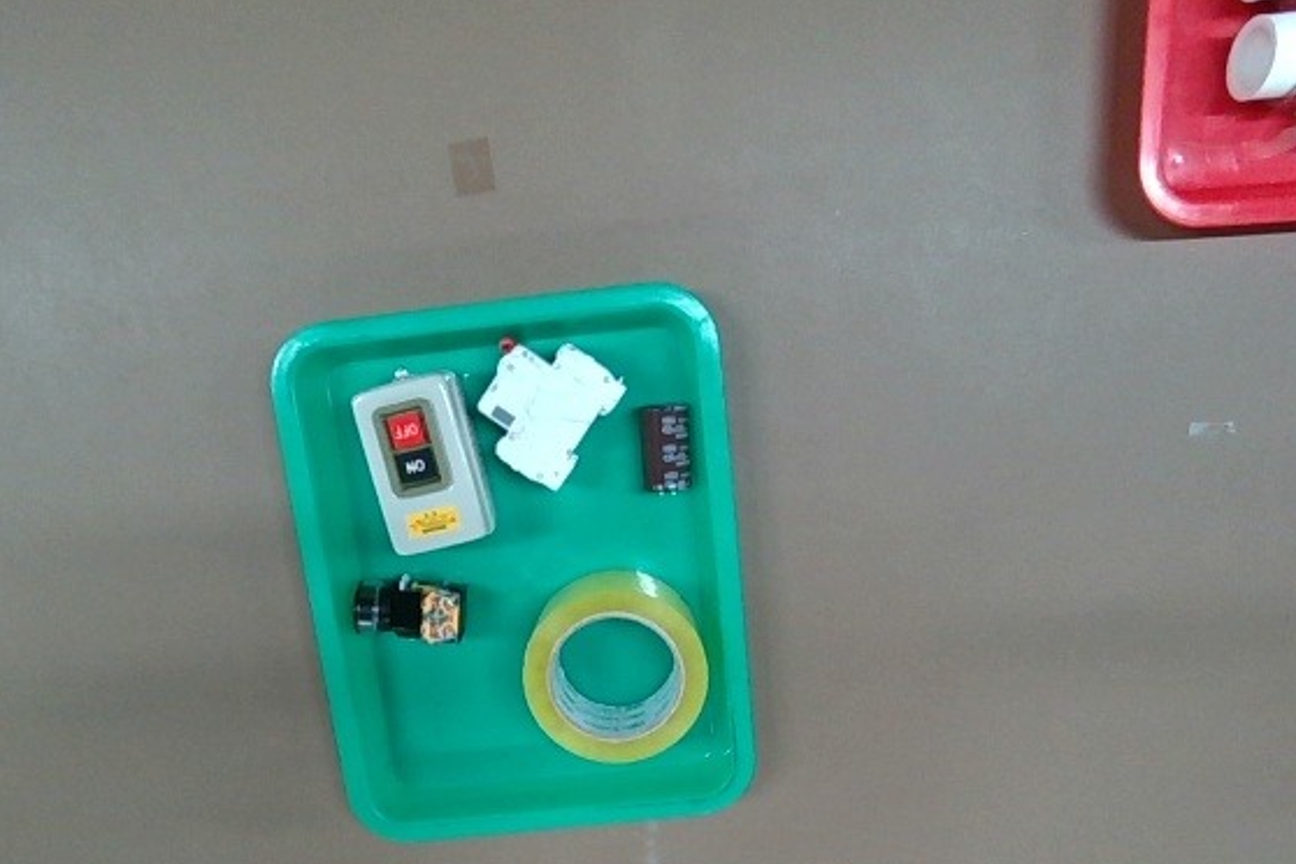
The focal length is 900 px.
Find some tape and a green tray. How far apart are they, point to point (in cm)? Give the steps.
Tape: at (616, 600), depth ≈ 53.0 cm
Green tray: at (454, 753), depth ≈ 60.4 cm
Gap in the image plane ≈ 15.2 cm
Depth gap = 60.4 - 53.0 = 7.4 cm
Distance = √(gap in the image plane² + depth gap²) = √(15.2² + 7.4²) = 16.9 cm
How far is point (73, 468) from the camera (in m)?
0.565
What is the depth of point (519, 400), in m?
0.518
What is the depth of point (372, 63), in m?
0.510
